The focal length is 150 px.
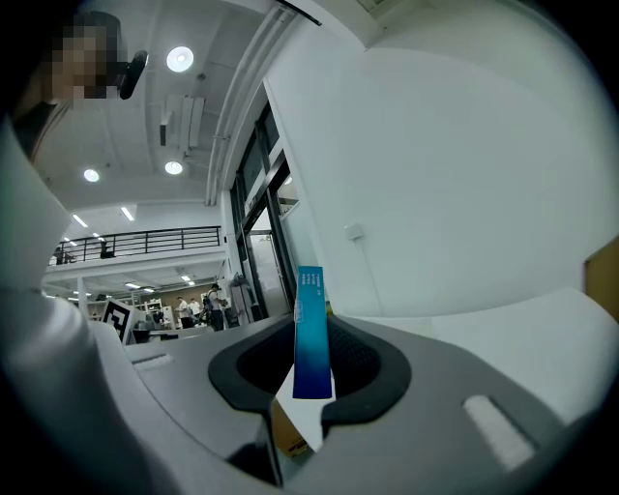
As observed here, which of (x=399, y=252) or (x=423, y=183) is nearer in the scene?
(x=423, y=183)

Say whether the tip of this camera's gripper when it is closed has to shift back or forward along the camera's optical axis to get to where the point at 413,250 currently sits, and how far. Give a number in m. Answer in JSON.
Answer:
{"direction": "forward", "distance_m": 0.500}

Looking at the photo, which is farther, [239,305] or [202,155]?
[202,155]

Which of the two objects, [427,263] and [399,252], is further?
[399,252]

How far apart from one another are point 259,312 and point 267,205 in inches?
99.86

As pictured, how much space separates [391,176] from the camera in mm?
648

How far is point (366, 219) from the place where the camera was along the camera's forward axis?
0.792 metres

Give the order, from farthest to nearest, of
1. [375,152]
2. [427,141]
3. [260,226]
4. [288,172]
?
[260,226], [288,172], [375,152], [427,141]

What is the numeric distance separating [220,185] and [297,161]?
15.174 ft

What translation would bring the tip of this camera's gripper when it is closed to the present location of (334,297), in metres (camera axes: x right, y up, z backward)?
(0.192, -0.335, -0.909)

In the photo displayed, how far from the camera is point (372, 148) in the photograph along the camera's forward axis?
69.4 cm

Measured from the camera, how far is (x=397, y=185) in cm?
62.8

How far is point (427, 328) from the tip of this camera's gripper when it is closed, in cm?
44.9

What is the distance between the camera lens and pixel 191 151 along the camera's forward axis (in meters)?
3.201

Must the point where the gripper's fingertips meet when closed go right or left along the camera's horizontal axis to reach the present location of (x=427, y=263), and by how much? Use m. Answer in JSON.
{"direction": "right", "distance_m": 0.550}

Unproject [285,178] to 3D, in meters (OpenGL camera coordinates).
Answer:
(-0.355, 1.019, -2.118)

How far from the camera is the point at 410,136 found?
0.529 metres

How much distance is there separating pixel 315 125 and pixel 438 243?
1203mm

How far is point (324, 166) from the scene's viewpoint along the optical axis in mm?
986

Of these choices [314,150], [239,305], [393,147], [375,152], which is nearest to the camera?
[393,147]

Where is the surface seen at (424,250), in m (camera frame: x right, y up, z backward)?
(0.531, -0.031, -0.566)

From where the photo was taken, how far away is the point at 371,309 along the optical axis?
31.34 inches

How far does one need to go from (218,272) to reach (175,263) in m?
1.766

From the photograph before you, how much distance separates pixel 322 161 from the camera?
99.4 cm

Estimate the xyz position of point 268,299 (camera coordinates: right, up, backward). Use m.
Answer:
(-0.944, -1.288, -3.210)

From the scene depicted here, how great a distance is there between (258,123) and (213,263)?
469.2 centimetres

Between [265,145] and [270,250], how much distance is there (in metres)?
2.267
